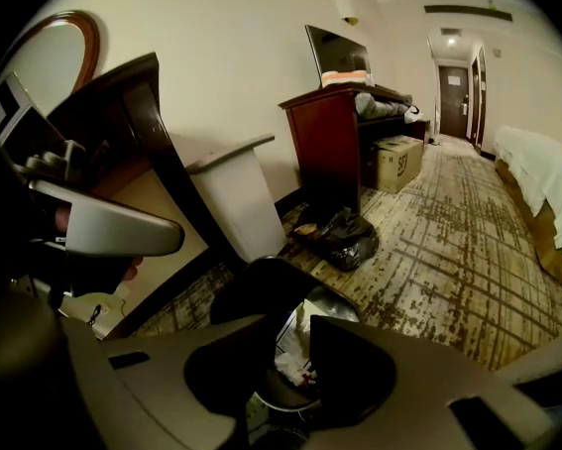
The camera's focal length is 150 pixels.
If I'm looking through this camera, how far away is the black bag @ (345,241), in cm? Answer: I'd estimate 56.7 centimetres.
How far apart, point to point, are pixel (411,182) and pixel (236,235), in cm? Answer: Roughly 136.2 centimetres in a straight line.
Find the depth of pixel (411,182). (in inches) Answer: Close to 37.9 inches.
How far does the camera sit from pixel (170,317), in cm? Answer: It's roughly 62.4 centimetres from the lens.
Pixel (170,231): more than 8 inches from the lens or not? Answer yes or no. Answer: no
